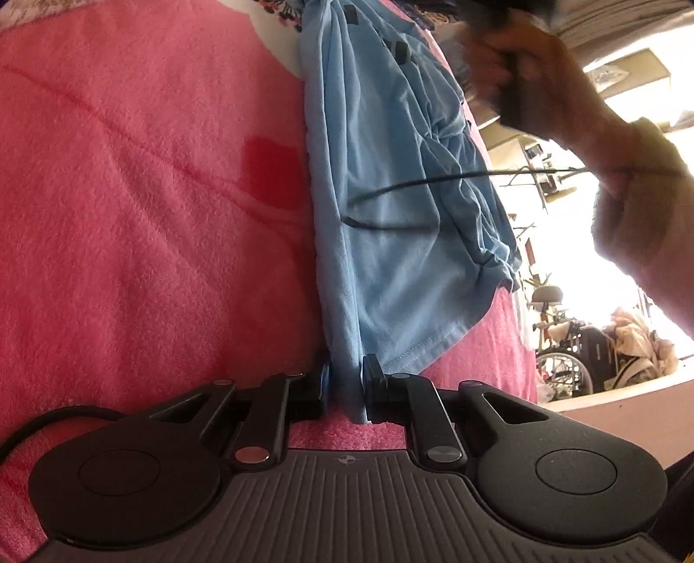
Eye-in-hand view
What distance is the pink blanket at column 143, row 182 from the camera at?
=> 97 mm
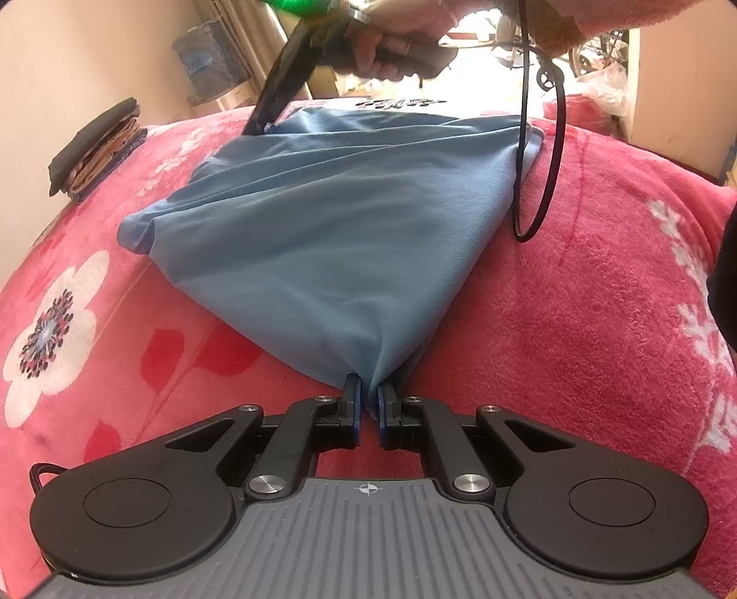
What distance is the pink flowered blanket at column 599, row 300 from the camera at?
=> 157 mm
